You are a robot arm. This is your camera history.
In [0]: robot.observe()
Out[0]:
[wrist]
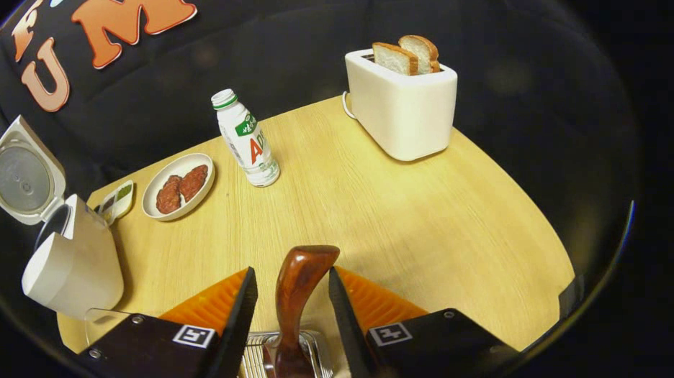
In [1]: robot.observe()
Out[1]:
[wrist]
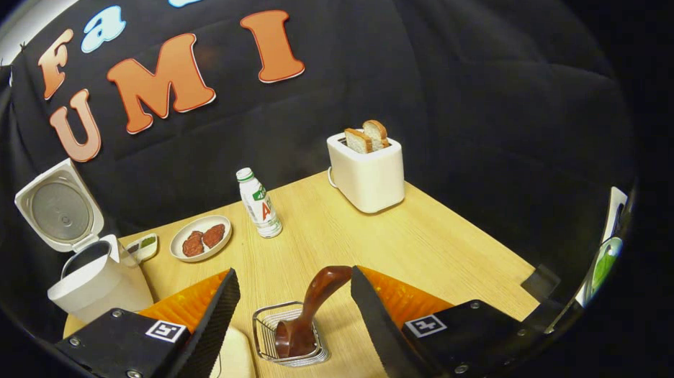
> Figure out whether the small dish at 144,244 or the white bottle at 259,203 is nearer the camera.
The white bottle
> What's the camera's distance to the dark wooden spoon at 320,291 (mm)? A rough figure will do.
About 178 millimetres
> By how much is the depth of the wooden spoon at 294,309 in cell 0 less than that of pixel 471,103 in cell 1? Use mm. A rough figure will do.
586 millimetres
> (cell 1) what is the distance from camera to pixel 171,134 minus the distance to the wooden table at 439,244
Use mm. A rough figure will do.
About 237 millimetres
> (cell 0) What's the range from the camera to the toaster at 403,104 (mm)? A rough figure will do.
About 285 millimetres
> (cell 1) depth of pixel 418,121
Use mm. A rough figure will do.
About 968 millimetres
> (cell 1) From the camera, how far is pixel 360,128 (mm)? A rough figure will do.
About 888 millimetres
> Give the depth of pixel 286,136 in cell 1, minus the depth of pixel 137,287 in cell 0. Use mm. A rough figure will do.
533 millimetres
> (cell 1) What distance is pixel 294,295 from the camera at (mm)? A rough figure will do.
About 363 millimetres
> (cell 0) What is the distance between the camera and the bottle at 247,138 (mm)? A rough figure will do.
About 319 millimetres
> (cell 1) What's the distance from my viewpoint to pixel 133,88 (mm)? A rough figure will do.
About 484 millimetres
